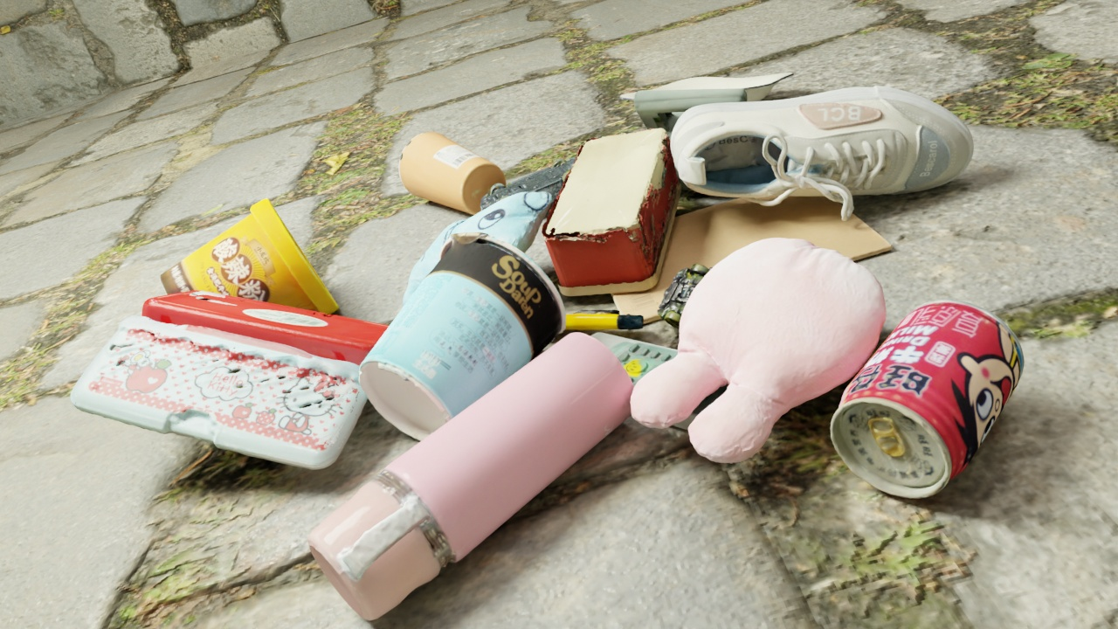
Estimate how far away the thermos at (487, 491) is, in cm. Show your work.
Edges: (331, 581), (622, 364)
Actual size across the line of sight: about 20.4 cm
Size in pixels = sqrt((622 - 331)^2 + (581 - 364)^2) = 363 px
Focal length: about 800 px
Depth = focal length * actual size / size in pixels = 800 * 20.4 / 363 = 45.0 cm
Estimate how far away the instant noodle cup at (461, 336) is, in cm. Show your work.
Edges: (377, 412), (531, 260)
Actual size across the line of sight: about 14.9 cm
Size in pixels = sqrt((531 - 377)^2 + (412 - 260)^2) = 216 px
Depth = focal length * actual size / size in pixels = 800 * 14.9 / 216 = 55.2 cm
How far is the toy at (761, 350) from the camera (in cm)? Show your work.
Edges: (827, 248), (700, 454)
Actual size across the line of sight: about 14.2 cm
Size in pixels = sqrt((827 - 700)^2 + (454 - 248)^2) = 242 px
Depth = focal length * actual size / size in pixels = 800 * 14.2 / 242 = 46.9 cm
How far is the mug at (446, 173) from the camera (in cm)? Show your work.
Edges: (403, 148), (486, 194)
Actual size across the line of sight: about 10.6 cm
Size in pixels = sqrt((486 - 403)^2 + (194 - 148)^2) = 95 px
Depth = focal length * actual size / size in pixels = 800 * 10.6 / 95 = 89.3 cm
